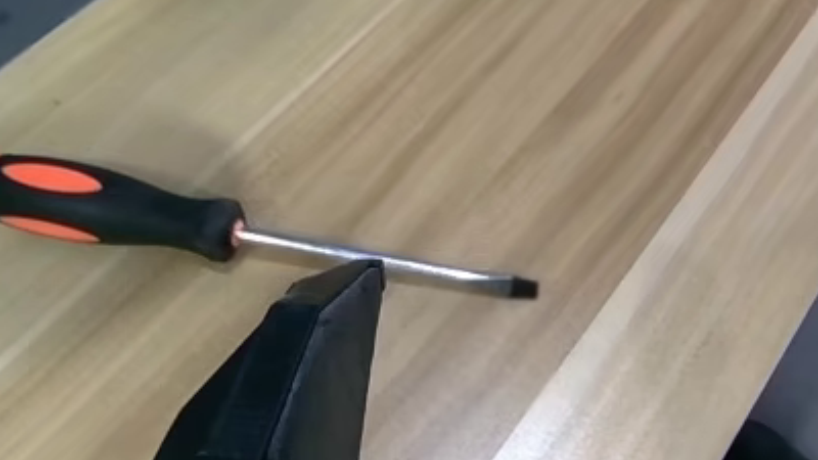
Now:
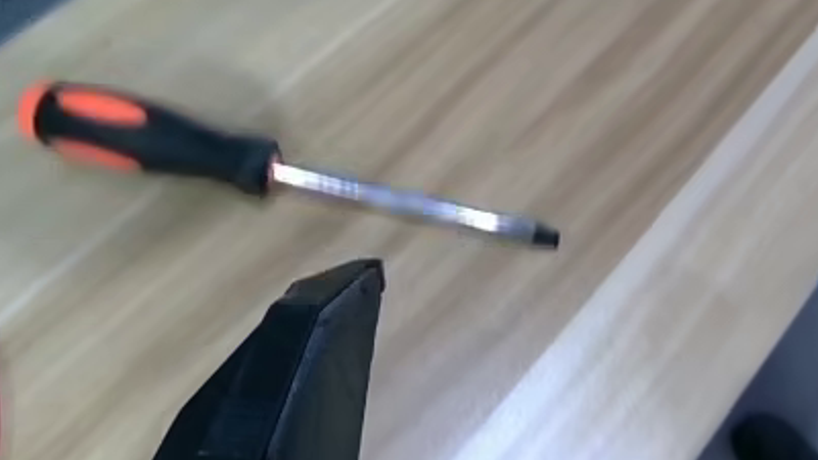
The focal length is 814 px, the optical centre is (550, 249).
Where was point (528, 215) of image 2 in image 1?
[504, 268]
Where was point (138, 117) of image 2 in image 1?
[90, 186]
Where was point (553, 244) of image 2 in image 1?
[531, 295]
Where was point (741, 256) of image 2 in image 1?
[725, 295]
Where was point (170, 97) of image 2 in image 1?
[123, 161]
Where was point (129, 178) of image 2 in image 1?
[85, 250]
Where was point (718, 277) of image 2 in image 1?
[704, 318]
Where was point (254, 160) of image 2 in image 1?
[216, 223]
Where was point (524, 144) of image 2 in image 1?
[496, 189]
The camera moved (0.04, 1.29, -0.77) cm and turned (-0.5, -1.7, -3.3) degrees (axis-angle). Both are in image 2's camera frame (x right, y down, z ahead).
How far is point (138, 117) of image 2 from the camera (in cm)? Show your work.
Same point in image 1: (90, 186)
Lens distortion: small
Without the rotation = (90, 186) rotated by (0.5, 1.7, 3.3) degrees = (125, 155)
Disparity in y = 155 - 117 = 38 px
Pixels from centre = 155 - 249 = -94 px
Depth = (focal length · move down - pixels from centre · move ahead) / disparity = (814 · 1.29 - (-94) · (-0.77)) / 38 = (1050.06 - 72.38) / 38 = 977.68 / 38 = 25.7 cm
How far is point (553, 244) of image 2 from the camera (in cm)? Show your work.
Same point in image 1: (531, 295)
Lens distortion: small
Without the rotation = (531, 295) rotated by (0.5, 1.7, 3.3) degrees = (553, 287)
Disparity in y = 287 - 244 = 43 px
Pixels from centre = 287 - 249 = 38 px
Depth = (focal length · move down - pixels from centre · move ahead) / disparity = (814 · 1.29 - 38 · (-0.77)) / 43 = (1050.06 - (-29.26)) / 43 = 1079.32 / 43 = 25.1 cm
